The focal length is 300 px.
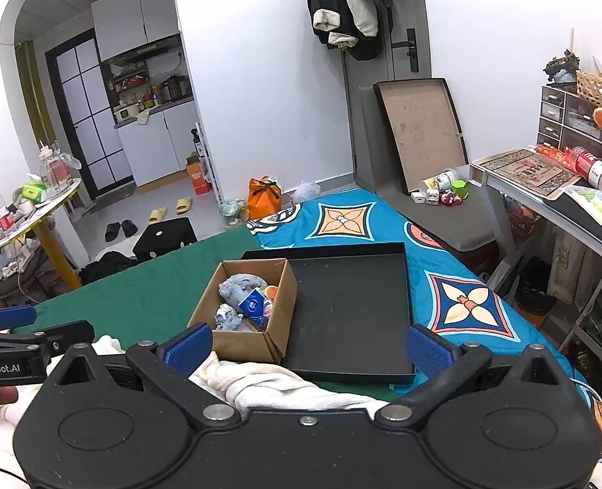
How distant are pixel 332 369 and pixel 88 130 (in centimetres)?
351.2

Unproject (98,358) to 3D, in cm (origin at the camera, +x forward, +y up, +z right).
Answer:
(7.0, -3.3, -6.0)

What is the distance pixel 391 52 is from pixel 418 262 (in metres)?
1.131

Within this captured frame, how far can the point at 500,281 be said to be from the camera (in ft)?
2.620

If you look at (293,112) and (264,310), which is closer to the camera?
(264,310)

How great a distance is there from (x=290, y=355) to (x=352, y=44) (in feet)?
4.586

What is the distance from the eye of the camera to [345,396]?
0.396 metres

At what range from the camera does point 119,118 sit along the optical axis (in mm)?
2335

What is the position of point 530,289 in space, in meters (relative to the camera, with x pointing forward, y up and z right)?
(0.726, -0.133, 0.707)

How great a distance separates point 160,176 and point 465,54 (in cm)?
275.3

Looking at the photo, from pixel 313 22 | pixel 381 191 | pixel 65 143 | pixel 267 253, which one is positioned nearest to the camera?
pixel 267 253

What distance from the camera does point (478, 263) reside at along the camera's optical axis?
0.795 metres

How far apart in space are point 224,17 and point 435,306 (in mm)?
1689

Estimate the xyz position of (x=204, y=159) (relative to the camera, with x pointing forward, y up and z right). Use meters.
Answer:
(1.988, 0.595, -0.674)

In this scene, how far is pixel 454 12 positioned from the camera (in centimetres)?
76.0

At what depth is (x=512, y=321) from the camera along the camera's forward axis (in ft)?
1.540

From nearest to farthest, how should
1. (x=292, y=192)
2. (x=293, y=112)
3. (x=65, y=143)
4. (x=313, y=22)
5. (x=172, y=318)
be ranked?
(x=172, y=318) < (x=313, y=22) < (x=293, y=112) < (x=292, y=192) < (x=65, y=143)

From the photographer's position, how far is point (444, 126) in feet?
3.366

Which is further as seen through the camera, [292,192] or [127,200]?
[127,200]

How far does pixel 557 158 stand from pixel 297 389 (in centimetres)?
77.7

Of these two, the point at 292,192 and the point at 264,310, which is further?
the point at 292,192

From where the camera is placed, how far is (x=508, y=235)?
684 millimetres

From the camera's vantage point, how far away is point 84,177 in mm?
2773
